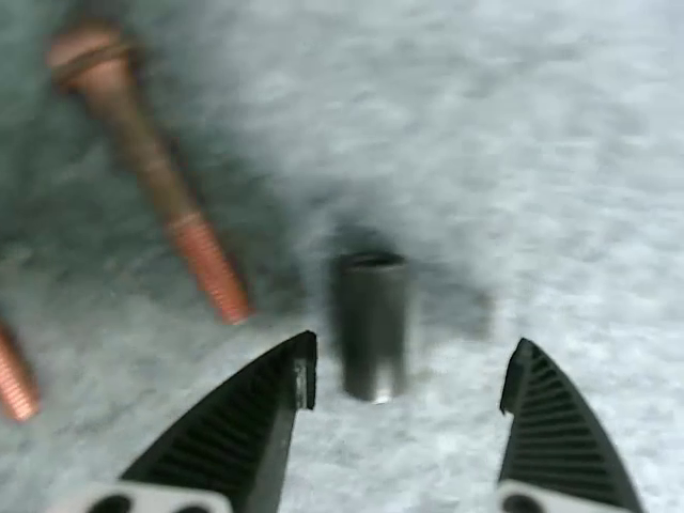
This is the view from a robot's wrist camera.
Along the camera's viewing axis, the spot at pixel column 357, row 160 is 0.117 metres out.
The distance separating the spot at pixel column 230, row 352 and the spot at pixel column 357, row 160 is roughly 0.060 metres.
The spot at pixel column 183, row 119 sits 0.113 metres from the camera.
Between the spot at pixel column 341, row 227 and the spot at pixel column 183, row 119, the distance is 0.045 metres.
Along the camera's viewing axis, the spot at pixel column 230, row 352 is 0.127 metres out.
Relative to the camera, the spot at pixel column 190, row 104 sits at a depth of 0.113 metres.
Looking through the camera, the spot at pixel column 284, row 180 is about 0.117 metres away.
